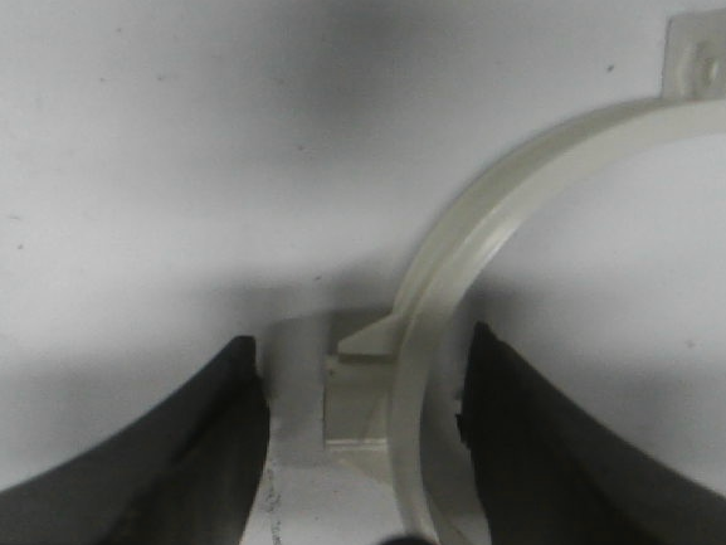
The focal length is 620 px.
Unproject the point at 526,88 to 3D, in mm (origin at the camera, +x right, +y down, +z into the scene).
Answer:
(32, -36, 120)

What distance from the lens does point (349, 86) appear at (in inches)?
4.66

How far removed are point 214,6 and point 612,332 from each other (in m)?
0.106

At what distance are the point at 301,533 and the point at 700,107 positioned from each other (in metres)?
0.119

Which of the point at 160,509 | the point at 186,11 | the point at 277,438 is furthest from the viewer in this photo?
the point at 277,438

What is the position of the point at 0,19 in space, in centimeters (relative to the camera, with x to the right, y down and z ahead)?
(-6.5, -4.6, 11.1)

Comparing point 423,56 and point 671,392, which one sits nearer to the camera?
point 423,56

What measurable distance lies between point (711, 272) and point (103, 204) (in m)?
0.128

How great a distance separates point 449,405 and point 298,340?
0.117ft

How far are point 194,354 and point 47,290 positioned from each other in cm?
3.1

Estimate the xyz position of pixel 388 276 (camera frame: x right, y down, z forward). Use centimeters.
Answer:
(0.5, 0.1, 12.8)

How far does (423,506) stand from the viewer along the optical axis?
0.123 meters

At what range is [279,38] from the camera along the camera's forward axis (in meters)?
0.115

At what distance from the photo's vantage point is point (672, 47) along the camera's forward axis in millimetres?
119

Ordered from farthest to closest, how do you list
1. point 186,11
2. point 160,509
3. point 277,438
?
point 277,438
point 186,11
point 160,509

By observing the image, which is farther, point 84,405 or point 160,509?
point 84,405

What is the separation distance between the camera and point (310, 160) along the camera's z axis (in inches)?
4.78

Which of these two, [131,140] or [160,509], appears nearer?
[160,509]

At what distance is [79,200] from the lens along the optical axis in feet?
0.394

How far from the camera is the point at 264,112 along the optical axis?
0.118 m

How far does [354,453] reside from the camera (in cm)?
12.2

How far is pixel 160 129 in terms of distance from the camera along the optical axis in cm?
11.8

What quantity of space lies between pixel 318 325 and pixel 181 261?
0.031m
